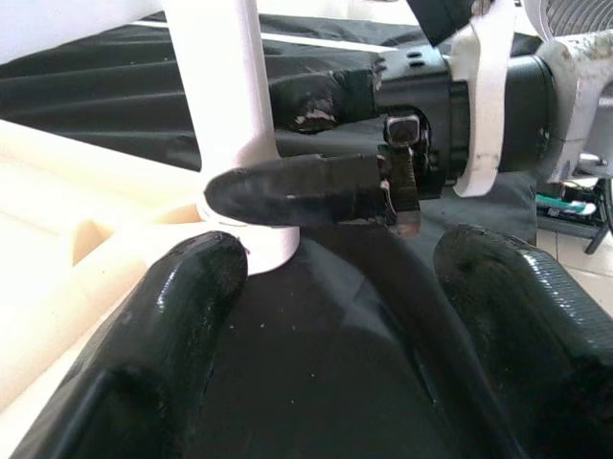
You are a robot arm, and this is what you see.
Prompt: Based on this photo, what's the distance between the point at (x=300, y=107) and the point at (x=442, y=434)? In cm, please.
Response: 16.1 cm

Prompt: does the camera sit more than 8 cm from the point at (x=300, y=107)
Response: yes

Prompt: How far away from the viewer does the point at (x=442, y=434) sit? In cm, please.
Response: 16.9 cm

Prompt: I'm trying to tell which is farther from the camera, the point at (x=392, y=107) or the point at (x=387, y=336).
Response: the point at (x=387, y=336)

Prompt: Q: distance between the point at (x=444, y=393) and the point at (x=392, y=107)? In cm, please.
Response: 13.6 cm

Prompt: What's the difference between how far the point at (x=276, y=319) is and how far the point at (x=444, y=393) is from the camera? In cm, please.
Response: 3.0 cm

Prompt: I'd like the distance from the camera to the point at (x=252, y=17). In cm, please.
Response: 15.0 cm

